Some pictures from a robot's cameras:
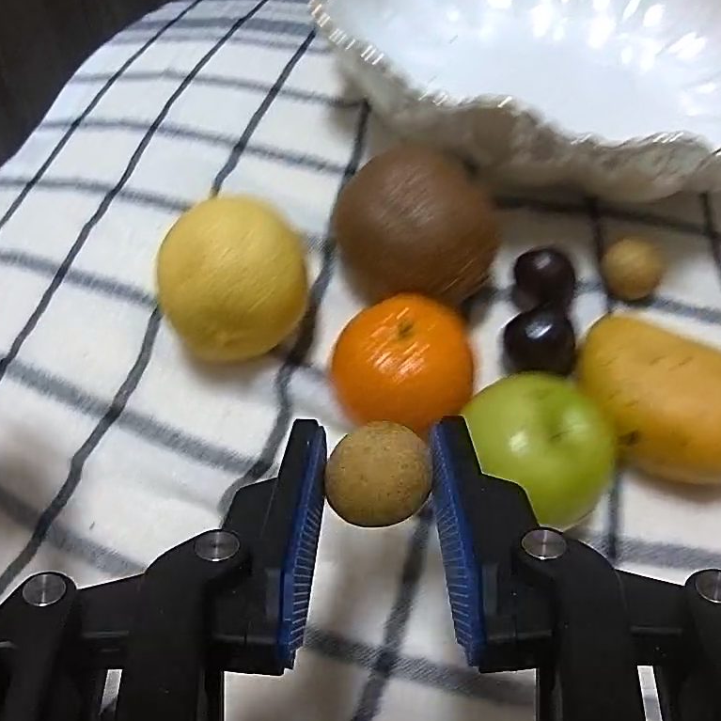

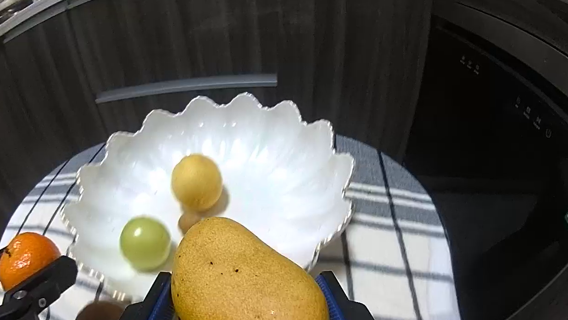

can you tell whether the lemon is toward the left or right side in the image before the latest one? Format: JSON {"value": "left"}
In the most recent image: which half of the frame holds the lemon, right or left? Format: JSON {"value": "left"}
